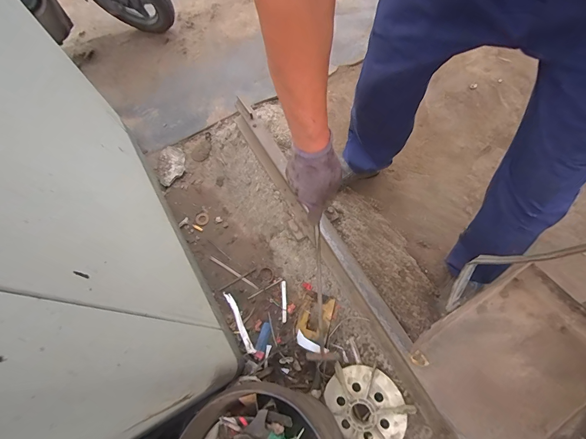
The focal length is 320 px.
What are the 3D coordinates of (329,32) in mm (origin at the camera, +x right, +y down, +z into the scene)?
(42, -219, 374)

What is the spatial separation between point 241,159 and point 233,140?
3.07 inches

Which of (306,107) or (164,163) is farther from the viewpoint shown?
(164,163)

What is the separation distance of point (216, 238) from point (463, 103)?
1030mm

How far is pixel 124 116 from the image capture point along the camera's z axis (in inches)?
48.14

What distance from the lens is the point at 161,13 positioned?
1278 millimetres

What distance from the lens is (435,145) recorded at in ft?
3.801

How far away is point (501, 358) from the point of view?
0.635 m

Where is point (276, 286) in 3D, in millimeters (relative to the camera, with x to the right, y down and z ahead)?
(-53, 206, 992)

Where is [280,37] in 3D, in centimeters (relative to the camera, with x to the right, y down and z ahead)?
(-1.4, -19.5, 34.3)

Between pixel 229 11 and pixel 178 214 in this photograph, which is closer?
pixel 178 214

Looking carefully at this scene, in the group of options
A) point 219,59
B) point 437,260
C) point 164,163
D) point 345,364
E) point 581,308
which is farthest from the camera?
point 219,59

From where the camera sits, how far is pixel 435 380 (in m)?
0.619

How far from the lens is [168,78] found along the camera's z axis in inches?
51.81

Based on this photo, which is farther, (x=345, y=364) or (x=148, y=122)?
(x=148, y=122)

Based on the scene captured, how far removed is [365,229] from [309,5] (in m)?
0.734

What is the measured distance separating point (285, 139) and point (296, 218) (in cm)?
30.5

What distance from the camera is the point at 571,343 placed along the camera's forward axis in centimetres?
62.7

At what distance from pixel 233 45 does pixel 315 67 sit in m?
1.132

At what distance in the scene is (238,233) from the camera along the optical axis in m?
1.083

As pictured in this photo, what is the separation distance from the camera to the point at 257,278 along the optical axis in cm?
100.3

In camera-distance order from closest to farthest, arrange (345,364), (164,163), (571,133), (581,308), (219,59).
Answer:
(571,133) < (581,308) < (345,364) < (164,163) < (219,59)

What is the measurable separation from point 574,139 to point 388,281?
54.8 centimetres
